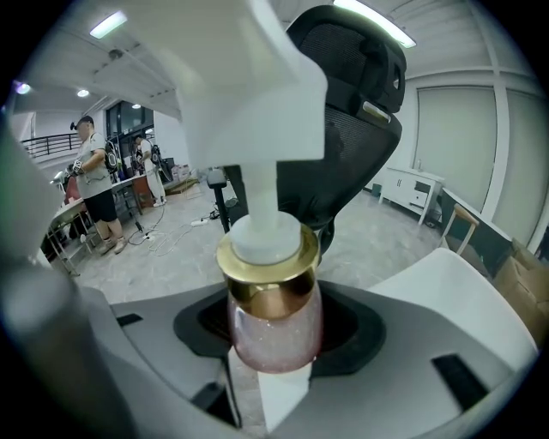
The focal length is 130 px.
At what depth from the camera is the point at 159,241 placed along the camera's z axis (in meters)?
1.237

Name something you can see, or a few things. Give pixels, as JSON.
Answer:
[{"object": "bottle", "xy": [270, 312]}, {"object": "bathtub", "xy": [450, 291]}]

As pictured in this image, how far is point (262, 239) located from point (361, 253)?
1.335m

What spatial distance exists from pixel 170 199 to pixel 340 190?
11.656 ft

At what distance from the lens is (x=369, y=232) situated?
136.5 centimetres

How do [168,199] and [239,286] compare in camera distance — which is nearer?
[239,286]

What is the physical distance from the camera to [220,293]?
0.076 metres

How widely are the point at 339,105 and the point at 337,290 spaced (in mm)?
241

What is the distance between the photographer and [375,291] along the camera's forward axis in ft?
0.689

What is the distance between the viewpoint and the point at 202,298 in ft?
0.219

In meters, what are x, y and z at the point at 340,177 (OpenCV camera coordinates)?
(0.173, -0.111, 0.318)

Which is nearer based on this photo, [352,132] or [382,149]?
[352,132]

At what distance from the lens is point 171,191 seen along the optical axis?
2.841 metres

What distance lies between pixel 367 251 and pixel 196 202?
2837 mm

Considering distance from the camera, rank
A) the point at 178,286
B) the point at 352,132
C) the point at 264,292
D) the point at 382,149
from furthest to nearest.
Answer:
the point at 178,286, the point at 382,149, the point at 352,132, the point at 264,292

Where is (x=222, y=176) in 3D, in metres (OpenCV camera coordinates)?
(-0.243, -0.191, 0.545)

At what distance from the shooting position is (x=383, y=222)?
1.558 m

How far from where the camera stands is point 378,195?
244.4cm
